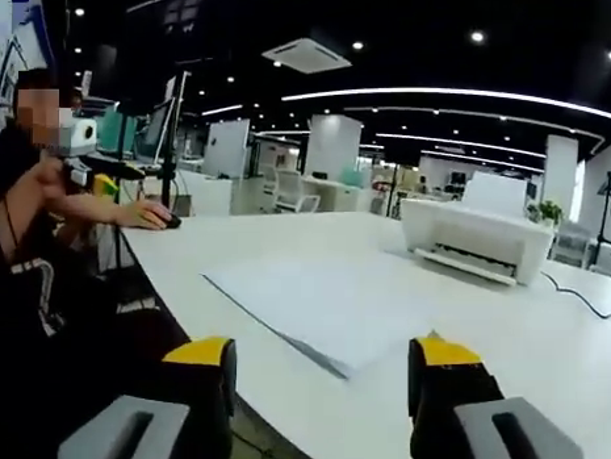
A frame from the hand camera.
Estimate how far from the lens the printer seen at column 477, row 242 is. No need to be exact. 0.6 m, roughly.
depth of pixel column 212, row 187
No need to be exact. Roughly 2.2 m from the viewpoint.
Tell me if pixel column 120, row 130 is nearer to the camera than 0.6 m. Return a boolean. False
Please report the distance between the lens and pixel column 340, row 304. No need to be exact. That's 0.4 m.
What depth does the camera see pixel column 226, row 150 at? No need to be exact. Pixel column 226, row 150 sits about 2.9 m away.
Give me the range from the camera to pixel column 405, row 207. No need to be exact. It's about 0.7 m away.
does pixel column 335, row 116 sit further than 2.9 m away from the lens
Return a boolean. True
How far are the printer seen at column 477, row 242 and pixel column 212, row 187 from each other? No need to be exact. Somewhere around 2.1 m.
